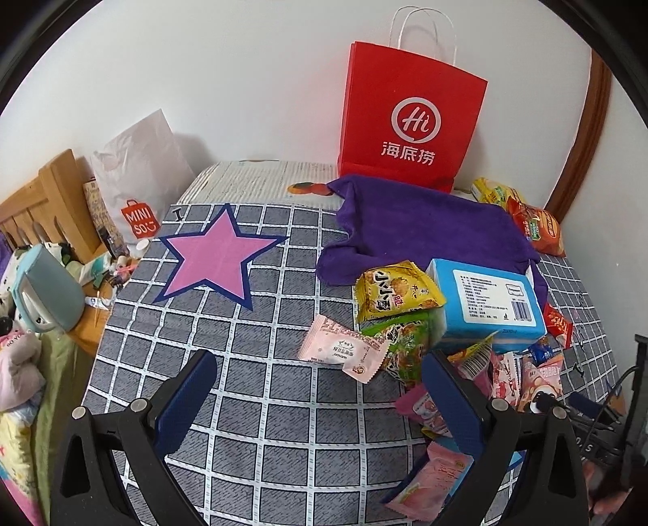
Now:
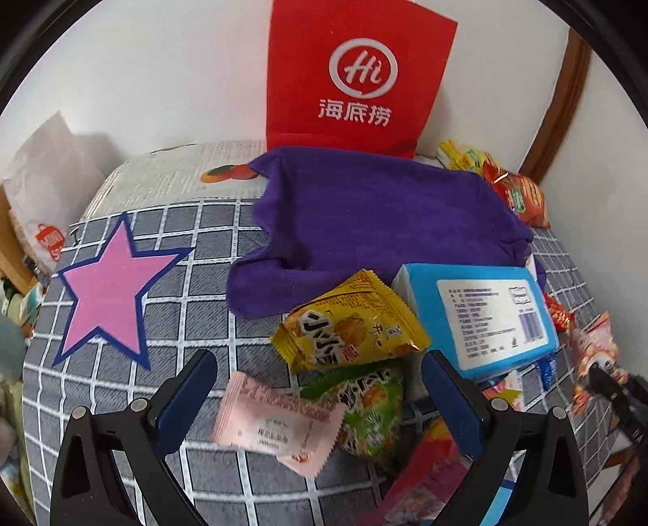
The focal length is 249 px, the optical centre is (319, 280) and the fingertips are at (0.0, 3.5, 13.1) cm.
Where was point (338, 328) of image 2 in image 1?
[392, 283]
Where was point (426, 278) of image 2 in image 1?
[446, 267]
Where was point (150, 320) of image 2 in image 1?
[254, 279]
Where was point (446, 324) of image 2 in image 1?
[457, 294]
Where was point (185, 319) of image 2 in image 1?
[283, 280]
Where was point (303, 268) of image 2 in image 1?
[370, 255]
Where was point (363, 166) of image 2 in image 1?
[411, 195]
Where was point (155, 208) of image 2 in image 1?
[255, 205]
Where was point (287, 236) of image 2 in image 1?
[359, 236]
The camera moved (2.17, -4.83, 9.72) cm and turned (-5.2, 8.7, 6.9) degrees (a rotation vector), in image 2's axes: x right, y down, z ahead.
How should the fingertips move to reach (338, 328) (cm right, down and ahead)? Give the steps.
Same point in image 1: (392, 283)
Lens distortion: small
Without the rotation = (392, 283) rotated by (5.2, -8.7, -6.9) degrees = (351, 254)
Parallax in y = 254 − 328 = -74 px
Pixels from centre = 254 − 280 = -26 px
Depth = (focal length × move down − pixels from centre × move ahead) / parallax = (249 × (-4.83) − (-26) × 9.72) / (-74) = (-1202.67 − (-252.72)) / (-74) = -949.95 / (-74) = 12.8 cm
Right of the camera = (x − centre x) × depth / focal length = (338 − 319) × 12.8 / 249 = 1.0 cm
Down from the camera = (y − centre y) × depth / focal length = (328 − 280) × 12.8 / 249 = 2.5 cm
From the fingertips = (right, down, depth) − fingertips = (1.0, 2.5, 12.8) − (0.0, 3.5, 13.1) = (1.0, -1.0, -0.3) cm
Would the fingertips close on that exact spot? maybe
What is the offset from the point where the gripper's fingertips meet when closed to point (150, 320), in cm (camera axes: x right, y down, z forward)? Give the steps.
Same point in image 1: (254, 279)
Lens distortion: too large to triangulate
Depth by eye ≈ 16.9 cm
Right of the camera ≈ -14.0 cm
Down from the camera ≈ 3.3 cm
From the fingertips = (right, down, depth) − fingertips = (-14.0, 3.3, 16.9) − (0.0, 3.5, 13.1) = (-14.0, -0.2, 3.8) cm
Would the fingertips close on that exact spot? no
